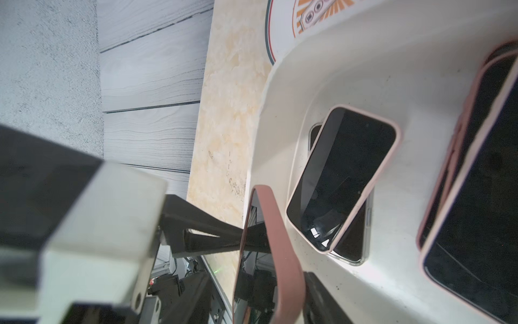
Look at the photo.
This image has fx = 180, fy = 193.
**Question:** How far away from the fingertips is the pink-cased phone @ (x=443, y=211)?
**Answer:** Straight-line range from the fingertips to the pink-cased phone @ (x=443, y=211): 13.3 centimeters.

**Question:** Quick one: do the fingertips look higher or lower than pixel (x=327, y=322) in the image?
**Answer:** In the image, the fingertips appear higher than pixel (x=327, y=322).

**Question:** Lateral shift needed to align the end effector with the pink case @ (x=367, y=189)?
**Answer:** The arm's lateral step to align the jaws with the pink case @ (x=367, y=189) is 10.8 centimeters right.

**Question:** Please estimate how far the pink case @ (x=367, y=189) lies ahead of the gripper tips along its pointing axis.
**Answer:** The along-axis distance from the fingertips to the pink case @ (x=367, y=189) works out to 8.8 centimeters.

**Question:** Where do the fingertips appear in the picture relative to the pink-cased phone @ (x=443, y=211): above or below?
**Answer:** In the picture, the fingertips are below the pink-cased phone @ (x=443, y=211).

